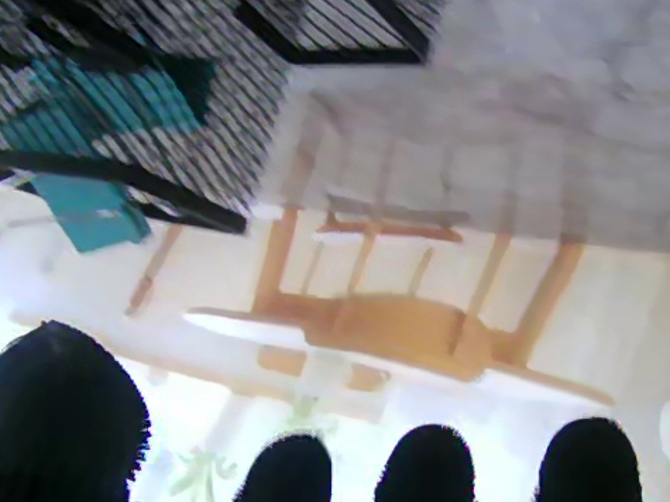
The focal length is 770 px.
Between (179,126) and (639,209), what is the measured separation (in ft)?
0.99

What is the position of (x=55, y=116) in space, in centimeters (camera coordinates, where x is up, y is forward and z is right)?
(3.8, 24.2, -8.2)

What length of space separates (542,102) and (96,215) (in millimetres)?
188

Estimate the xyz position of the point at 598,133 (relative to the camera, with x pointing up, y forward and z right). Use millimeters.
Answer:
(52, 352, 120)

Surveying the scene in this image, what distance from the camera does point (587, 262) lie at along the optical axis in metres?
0.55

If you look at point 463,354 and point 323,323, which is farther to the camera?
point 323,323

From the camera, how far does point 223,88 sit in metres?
0.24

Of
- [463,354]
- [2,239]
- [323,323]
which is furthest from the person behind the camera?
[2,239]

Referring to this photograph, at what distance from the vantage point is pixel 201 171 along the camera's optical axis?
9.45 inches

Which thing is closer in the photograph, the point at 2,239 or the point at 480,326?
the point at 480,326

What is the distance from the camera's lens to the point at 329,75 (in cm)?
37.6

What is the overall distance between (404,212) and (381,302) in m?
0.07

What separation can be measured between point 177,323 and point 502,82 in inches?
19.59

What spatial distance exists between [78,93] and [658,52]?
0.619 ft

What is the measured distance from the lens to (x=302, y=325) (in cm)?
65.9

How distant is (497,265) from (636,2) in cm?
35.6

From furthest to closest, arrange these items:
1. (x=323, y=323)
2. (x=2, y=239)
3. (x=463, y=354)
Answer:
1. (x=2, y=239)
2. (x=323, y=323)
3. (x=463, y=354)

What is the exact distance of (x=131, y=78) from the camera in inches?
9.21

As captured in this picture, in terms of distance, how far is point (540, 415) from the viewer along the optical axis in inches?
20.08

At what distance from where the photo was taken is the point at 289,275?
27.63 inches

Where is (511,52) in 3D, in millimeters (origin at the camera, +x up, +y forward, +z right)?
(73, 300, 67)

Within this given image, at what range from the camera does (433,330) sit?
1.907 feet
